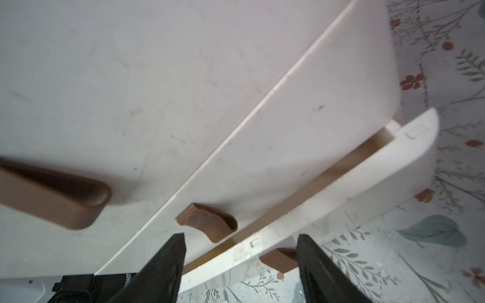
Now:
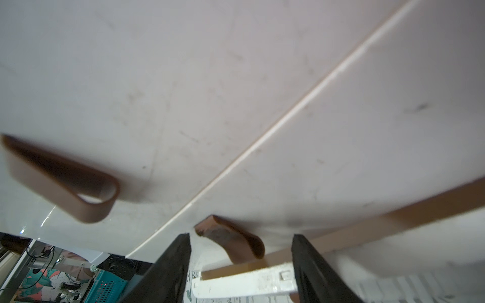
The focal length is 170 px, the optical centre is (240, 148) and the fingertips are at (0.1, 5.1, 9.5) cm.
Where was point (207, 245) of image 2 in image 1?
[190, 234]
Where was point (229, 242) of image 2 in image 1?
[208, 225]
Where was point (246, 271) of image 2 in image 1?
[223, 252]
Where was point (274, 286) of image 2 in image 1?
[247, 254]
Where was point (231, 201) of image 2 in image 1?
[209, 188]
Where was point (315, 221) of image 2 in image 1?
[272, 192]
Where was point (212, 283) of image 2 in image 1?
[191, 274]
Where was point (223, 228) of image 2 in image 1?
[203, 213]
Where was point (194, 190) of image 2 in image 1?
[178, 183]
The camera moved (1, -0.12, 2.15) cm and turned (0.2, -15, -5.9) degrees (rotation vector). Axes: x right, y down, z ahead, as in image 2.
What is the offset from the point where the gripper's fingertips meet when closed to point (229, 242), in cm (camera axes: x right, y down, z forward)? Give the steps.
In image 1: (208, 225)
Lens distortion: small
With the camera's turn undone = (208, 225) rotated by (-0.2, 15, 5.9) degrees = (245, 223)
Parallax in y = 223 − 242 = -19 px
Pixels from centre = 223 − 148 = 75 px
Depth = (focal length × move down − pixels from centre × move ahead) / parallax = (170 × (-0.12) − 75 × 2.15) / (-19) = (-20.4 − 161.25) / (-19) = -181.65 / (-19) = 9.6 cm
Right of the camera ≈ -0.6 cm
Down from the camera ≈ 5.0 cm
Offset = (right, down, depth) − fingertips = (-0.6, 5.0, 9.6) − (0.1, 5.1, 9.5) = (-0.7, -0.1, 0.1) cm
If I closed now, would that point be between the fingertips? yes
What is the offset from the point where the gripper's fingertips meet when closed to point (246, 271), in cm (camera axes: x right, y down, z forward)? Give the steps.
In image 1: (223, 252)
Lens distortion: small
With the camera's turn undone = (223, 252) rotated by (-0.2, 15, 5.9) degrees = (257, 253)
Parallax in y = 253 − 271 = -18 px
Pixels from centre = 253 − 148 = 105 px
Depth = (focal length × move down − pixels from centre × move ahead) / parallax = (170 × (-0.12) − 105 × 2.15) / (-18) = (-20.4 − 225.75) / (-18) = -246.15 / (-18) = 13.7 cm
Right of the camera ≈ 0.5 cm
Down from the camera ≈ 9.3 cm
Offset = (right, down, depth) − fingertips = (0.5, 9.3, 13.7) − (0.1, 5.1, 9.5) = (0.4, 4.2, 4.2) cm
If I closed now, would that point be between the fingertips? no
